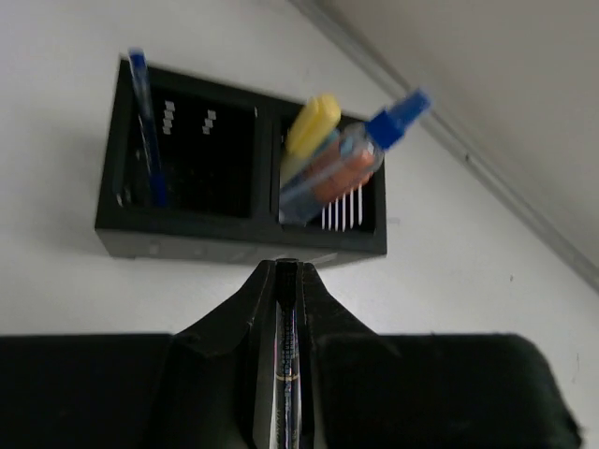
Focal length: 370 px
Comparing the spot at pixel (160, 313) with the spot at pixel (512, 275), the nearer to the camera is the spot at pixel (160, 313).
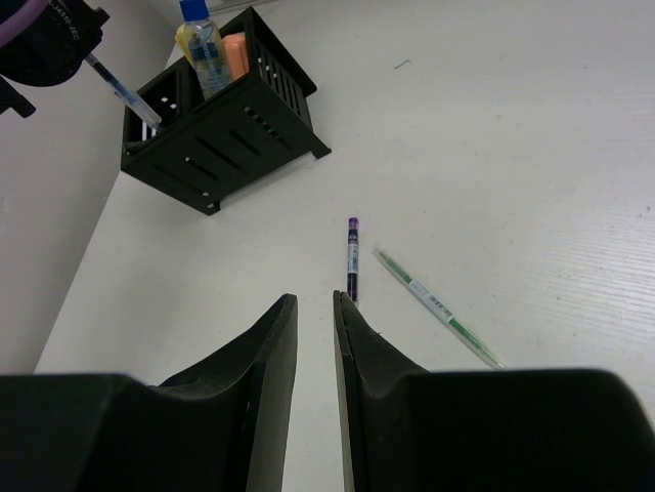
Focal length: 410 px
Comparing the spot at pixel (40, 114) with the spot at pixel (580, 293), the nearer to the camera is the spot at pixel (580, 293).
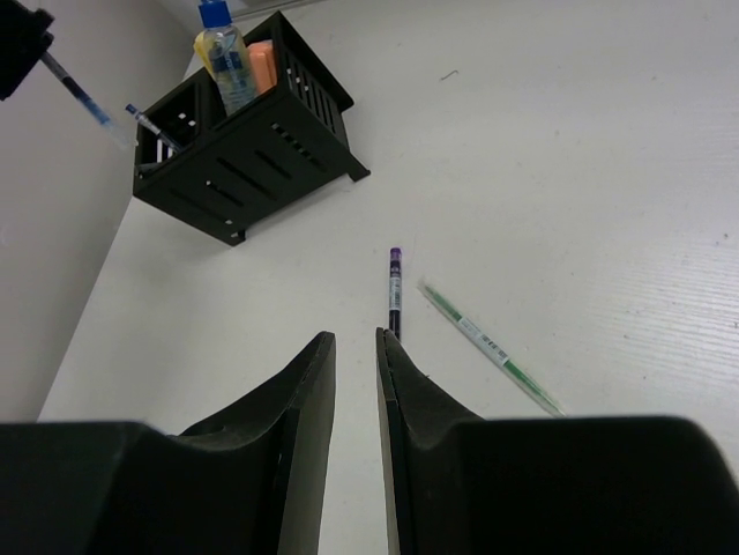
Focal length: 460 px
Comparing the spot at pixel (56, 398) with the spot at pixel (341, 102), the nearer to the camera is the spot at pixel (341, 102).
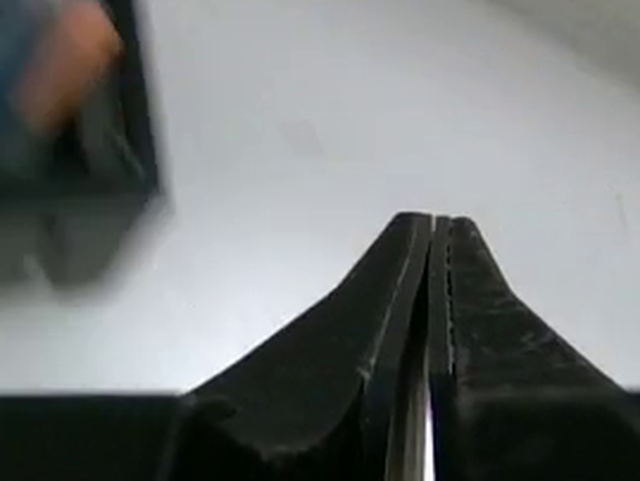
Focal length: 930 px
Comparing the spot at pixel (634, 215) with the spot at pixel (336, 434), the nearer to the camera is the spot at pixel (336, 434).
